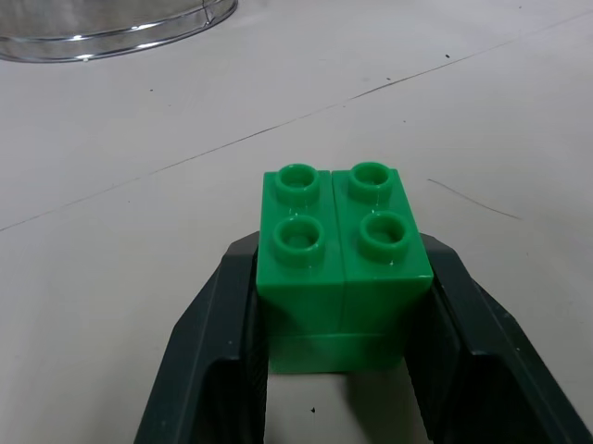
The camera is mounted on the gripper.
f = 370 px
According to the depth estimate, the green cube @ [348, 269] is 7 cm from the camera.
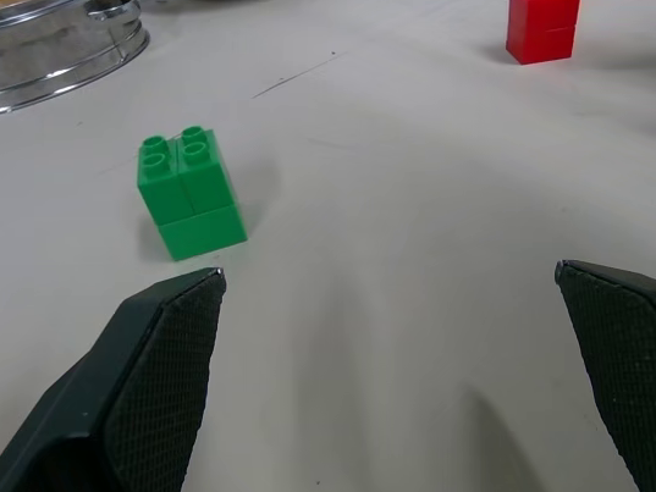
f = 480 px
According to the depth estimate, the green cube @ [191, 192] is 17 cm from the camera.
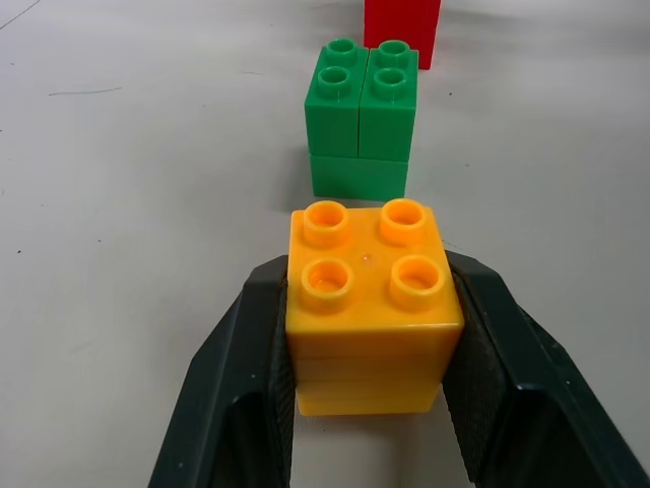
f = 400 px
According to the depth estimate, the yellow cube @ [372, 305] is 7 cm from the camera.
